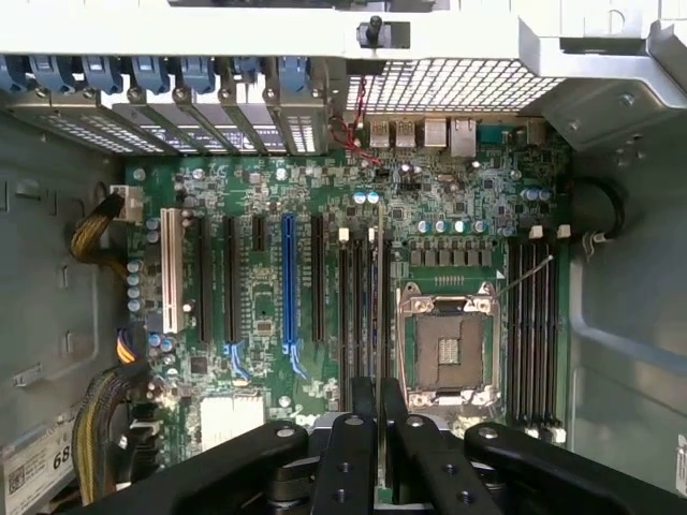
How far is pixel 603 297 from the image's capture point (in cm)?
27.9

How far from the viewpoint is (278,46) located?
0.150m

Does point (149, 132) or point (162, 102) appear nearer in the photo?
point (162, 102)

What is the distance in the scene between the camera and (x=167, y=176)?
0.299 meters

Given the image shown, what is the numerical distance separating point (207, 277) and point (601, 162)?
27.8 cm

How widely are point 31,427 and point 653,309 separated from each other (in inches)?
13.32

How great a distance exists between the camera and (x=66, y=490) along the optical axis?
0.802 ft

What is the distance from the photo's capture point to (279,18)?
0.150m

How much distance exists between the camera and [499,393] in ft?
1.024

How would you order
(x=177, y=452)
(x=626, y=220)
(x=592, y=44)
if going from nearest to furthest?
(x=592, y=44) < (x=626, y=220) < (x=177, y=452)

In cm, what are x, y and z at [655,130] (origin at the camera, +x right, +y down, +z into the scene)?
(15.5, -6.6, 20.7)

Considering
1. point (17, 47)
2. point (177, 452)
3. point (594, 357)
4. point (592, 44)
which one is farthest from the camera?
point (177, 452)

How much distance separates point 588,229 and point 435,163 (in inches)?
4.55

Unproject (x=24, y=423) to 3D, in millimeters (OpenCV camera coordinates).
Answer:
(-159, 80, 209)

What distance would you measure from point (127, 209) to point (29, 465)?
0.153 metres

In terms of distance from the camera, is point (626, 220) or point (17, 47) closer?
point (17, 47)

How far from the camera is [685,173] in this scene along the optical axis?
0.206 m

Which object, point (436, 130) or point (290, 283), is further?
point (290, 283)

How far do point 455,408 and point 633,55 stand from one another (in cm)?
24.0

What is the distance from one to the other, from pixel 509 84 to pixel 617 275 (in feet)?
0.467

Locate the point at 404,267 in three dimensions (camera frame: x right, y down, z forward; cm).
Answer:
(4.5, 0.4, 30.8)

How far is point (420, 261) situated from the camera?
0.998ft

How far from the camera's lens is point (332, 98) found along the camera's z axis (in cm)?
23.2
